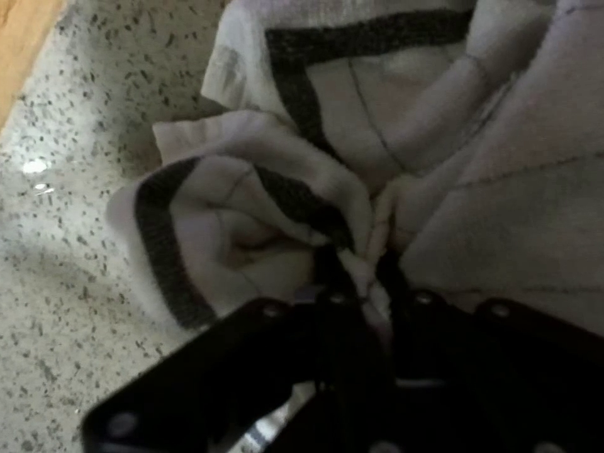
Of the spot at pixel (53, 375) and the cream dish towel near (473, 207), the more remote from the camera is the spot at pixel (53, 375).
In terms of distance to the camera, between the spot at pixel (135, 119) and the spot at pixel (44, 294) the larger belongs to the spot at pixel (44, 294).
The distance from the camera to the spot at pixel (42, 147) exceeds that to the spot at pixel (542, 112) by 80 mm.
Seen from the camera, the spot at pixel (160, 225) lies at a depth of 148 mm.
